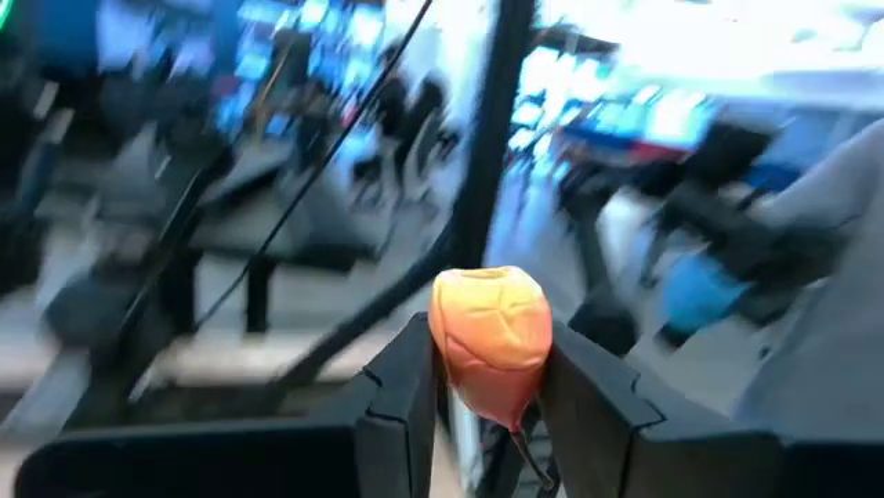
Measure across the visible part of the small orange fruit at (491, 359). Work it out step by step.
Physical size ≈ 3.2 cm
Edge pixels: (491, 269), (491, 419)
Size in the image = 419 - 269 = 150 px
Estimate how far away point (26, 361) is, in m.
0.510
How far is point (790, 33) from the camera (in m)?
3.108
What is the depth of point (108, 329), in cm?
43.0
